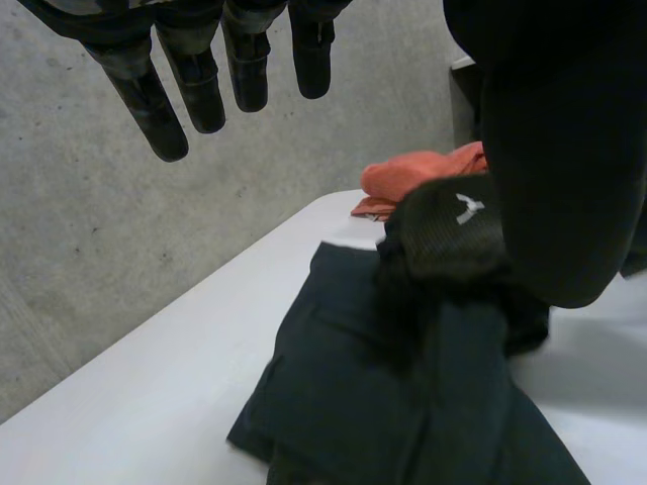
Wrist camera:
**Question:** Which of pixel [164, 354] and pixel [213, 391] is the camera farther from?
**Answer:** pixel [164, 354]

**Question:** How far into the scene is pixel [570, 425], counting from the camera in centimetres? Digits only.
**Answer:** 25.3

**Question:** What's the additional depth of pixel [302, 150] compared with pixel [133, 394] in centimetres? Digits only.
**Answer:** 49.1

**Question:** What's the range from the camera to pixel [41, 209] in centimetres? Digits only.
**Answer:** 54.8

